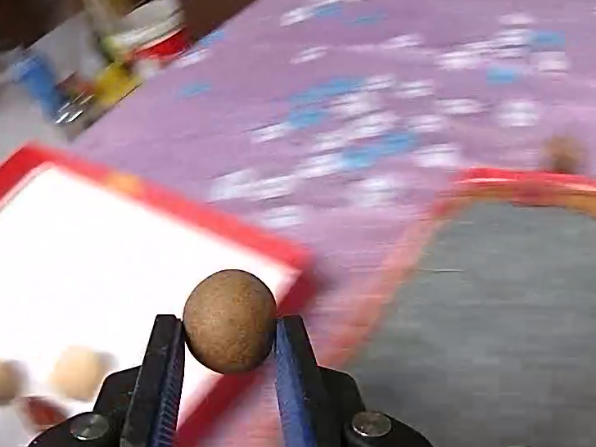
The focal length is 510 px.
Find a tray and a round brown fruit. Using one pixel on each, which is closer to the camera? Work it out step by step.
Tray: pixel (81, 260), depth ~ 29.4 cm
Round brown fruit: pixel (230, 322), depth ~ 11.3 cm
Compare the depths: 11.3 < 29.4
Answer: round brown fruit
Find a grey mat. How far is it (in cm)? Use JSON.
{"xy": [580, 375], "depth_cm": 15.2}
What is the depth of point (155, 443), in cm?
7.6
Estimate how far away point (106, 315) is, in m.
0.256
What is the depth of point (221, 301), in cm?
11.5
